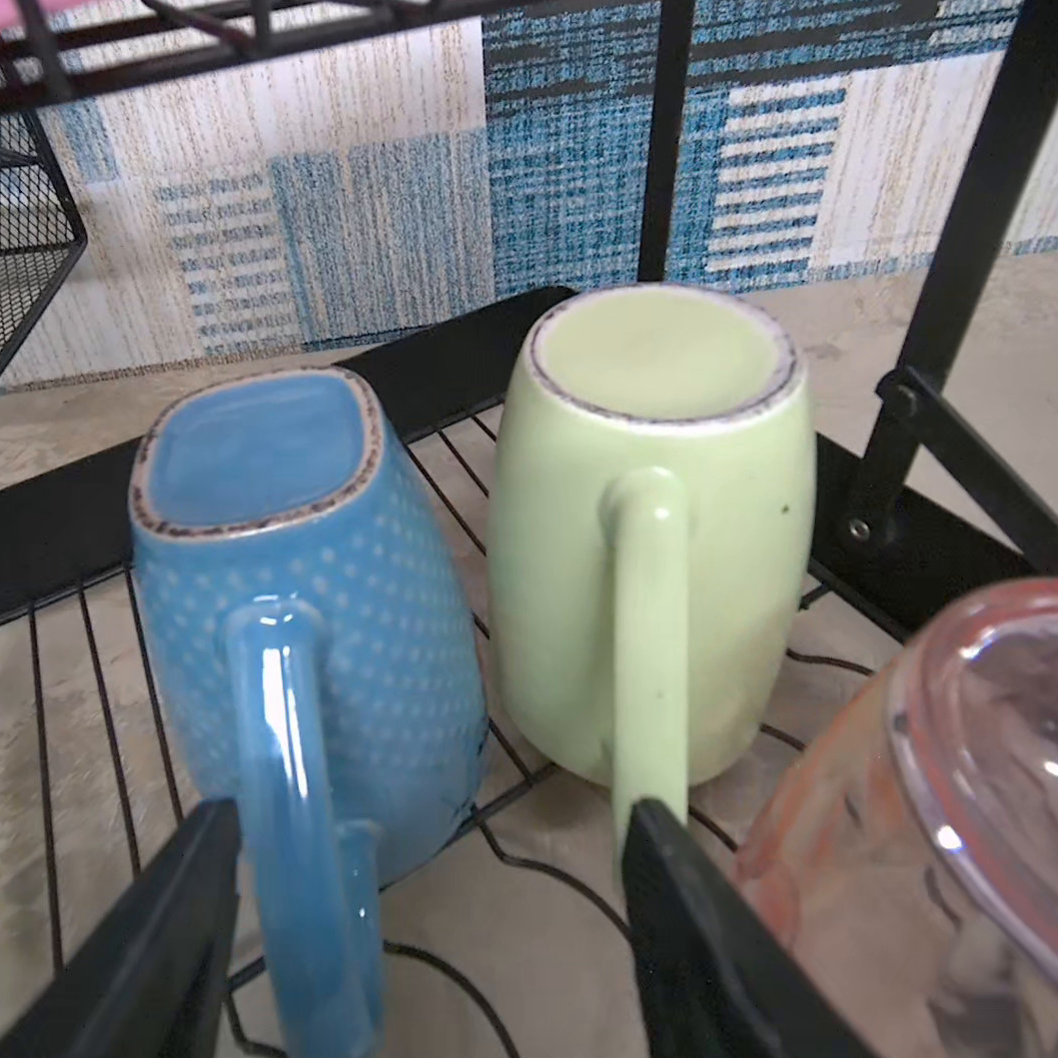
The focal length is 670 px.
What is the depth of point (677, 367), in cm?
14.2
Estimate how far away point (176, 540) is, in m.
0.113
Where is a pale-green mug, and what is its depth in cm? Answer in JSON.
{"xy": [646, 535], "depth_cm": 12.9}
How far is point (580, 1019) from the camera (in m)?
0.153
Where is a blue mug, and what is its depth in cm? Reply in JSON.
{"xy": [304, 577], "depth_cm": 11.9}
